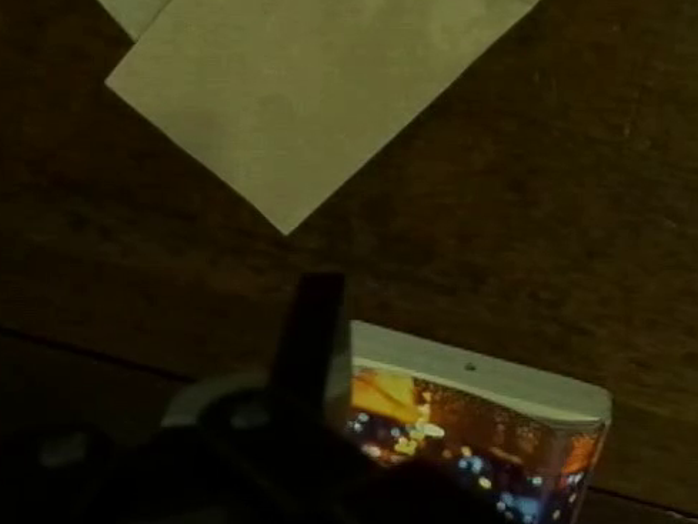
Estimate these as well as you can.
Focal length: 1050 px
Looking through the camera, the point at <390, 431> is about 0.378 metres away.
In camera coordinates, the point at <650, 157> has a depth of 0.368 metres.
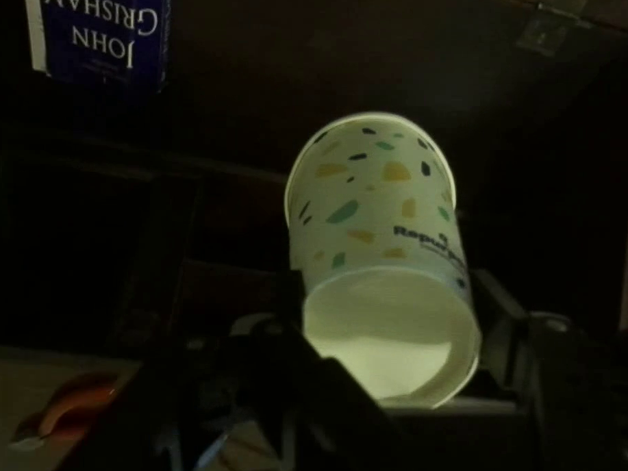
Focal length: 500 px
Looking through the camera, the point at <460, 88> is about 0.454 metres away.
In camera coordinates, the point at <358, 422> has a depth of 0.085 metres.
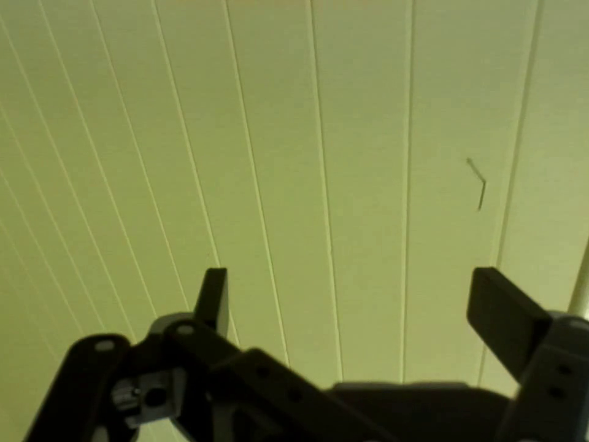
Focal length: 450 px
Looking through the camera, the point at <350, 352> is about 0.569 metres away.
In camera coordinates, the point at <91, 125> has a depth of 0.568 metres.
